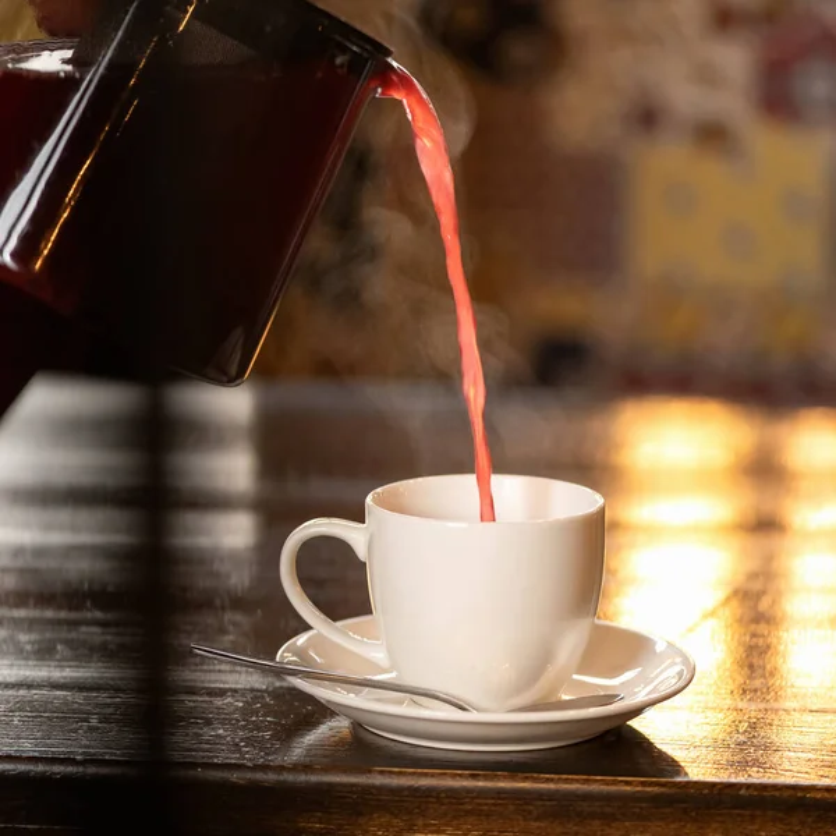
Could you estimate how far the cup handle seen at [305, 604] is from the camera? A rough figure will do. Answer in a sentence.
In this image, the depth of the cup handle seen at [305, 604] is roughly 743 mm.
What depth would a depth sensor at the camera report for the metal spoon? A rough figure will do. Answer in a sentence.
From the lens, the metal spoon is about 691 mm away.
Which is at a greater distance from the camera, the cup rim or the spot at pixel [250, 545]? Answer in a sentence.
Of the cup rim and the spot at pixel [250, 545], the one sitting further away is the spot at pixel [250, 545].
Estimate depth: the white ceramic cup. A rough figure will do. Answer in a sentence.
The distance between the lens and the white ceramic cup is 689 mm.
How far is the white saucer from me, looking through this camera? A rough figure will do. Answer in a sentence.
As far as I can tell, the white saucer is 662 mm from the camera.
